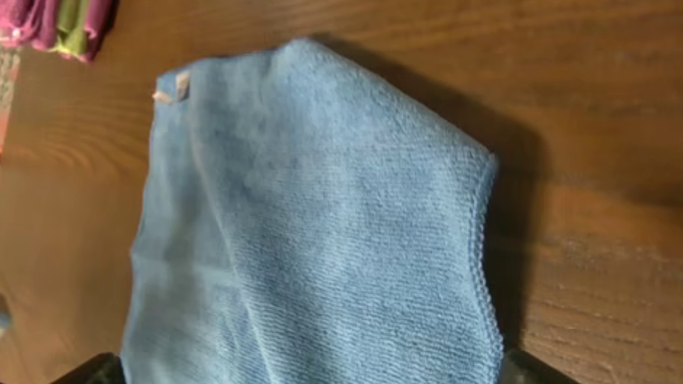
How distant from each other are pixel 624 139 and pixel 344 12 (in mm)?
145

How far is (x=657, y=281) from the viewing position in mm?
134

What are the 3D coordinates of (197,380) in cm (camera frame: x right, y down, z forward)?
(-8.5, 11.2, 26.7)

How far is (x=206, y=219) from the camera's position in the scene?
0.287 metres

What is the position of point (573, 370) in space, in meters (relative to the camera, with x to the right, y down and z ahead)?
(0.069, 0.053, 0.143)

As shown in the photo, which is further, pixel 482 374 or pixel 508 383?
pixel 482 374

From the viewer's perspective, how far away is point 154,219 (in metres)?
0.337

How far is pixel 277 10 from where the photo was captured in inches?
11.00

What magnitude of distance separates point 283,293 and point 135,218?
0.208 m

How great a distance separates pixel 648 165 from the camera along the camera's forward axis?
141 mm

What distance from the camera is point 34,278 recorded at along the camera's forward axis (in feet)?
1.797

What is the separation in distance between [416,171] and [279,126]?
0.314 feet

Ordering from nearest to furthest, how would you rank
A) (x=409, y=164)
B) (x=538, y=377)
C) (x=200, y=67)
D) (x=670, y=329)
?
(x=538, y=377) < (x=670, y=329) < (x=409, y=164) < (x=200, y=67)

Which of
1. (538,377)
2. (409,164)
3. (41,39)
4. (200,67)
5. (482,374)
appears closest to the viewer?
(538,377)

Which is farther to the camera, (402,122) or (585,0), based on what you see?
(402,122)

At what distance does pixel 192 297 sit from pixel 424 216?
174 mm

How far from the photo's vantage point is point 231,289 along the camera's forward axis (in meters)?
0.257

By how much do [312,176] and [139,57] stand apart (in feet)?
0.922

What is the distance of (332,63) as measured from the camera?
0.713ft

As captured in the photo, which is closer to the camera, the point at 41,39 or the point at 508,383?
the point at 508,383

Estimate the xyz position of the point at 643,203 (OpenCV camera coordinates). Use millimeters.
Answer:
(85, 4, 140)

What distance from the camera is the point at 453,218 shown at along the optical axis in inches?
6.50

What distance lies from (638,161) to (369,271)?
0.324 feet
